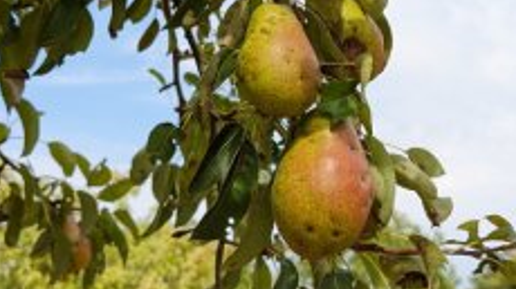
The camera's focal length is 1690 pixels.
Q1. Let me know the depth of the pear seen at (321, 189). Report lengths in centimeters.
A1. around 103.3 centimeters

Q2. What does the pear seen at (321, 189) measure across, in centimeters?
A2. around 6.1 centimeters

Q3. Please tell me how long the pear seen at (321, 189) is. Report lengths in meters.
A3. around 0.086 meters

